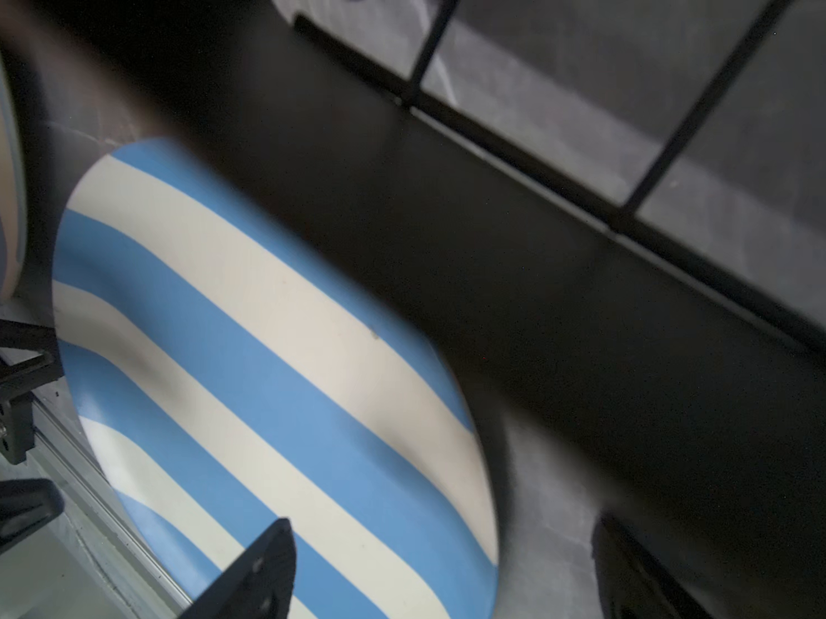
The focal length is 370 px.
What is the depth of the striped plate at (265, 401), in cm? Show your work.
Actual size ≈ 20.4 cm
Opposite edges: (53, 269), (492, 609)
Apparent size = sqrt((492 - 53)^2 + (609 - 269)^2) = 555 px
Distance = focal length * actual size / apparent size = 370 * 20.4 / 555 = 13.6 cm
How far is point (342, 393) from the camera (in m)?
0.113
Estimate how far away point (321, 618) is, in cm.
15.2
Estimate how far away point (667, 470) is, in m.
0.085
